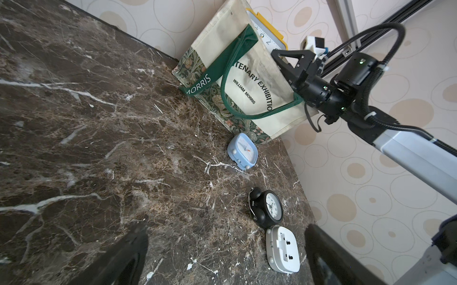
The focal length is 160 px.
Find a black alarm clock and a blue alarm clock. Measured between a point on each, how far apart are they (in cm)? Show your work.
Black alarm clock: at (265, 206), depth ≈ 39.5 cm
Blue alarm clock: at (241, 149), depth ≈ 46.5 cm
Gap across the image ≈ 13.8 cm
Depth gap = 46.5 - 39.5 = 7.0 cm
Straight-line distance = sqrt(gap across the image^2 + depth gap^2) = sqrt(13.8^2 + 7.0^2) = 15.5 cm
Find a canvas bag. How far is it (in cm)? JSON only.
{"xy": [256, 87], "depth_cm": 37.8}
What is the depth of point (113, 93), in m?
0.303
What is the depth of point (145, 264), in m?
0.224
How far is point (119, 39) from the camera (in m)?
0.371
